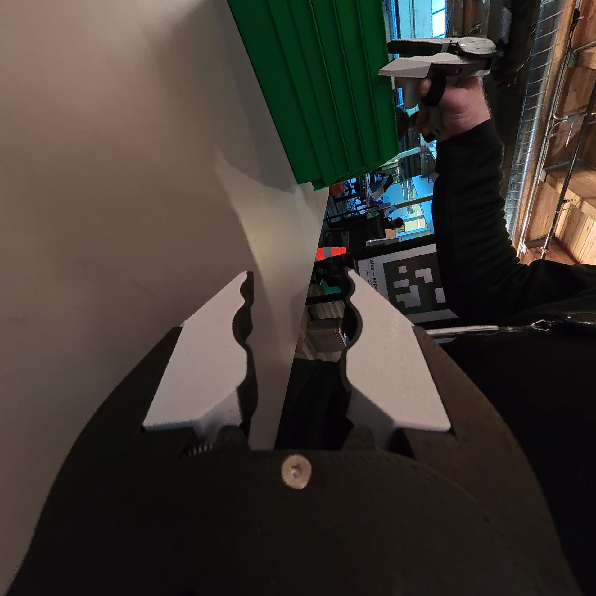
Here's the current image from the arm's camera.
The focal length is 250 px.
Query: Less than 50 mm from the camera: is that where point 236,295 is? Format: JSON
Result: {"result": false}
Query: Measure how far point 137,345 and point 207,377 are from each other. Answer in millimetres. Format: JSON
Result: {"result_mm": 110}
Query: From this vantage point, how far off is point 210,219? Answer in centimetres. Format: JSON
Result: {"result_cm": 23.5}
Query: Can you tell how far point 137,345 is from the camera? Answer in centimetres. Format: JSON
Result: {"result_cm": 15.5}
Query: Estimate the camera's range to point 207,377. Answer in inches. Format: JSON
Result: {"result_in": 2.9}
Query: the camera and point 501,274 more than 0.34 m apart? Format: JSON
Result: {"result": true}
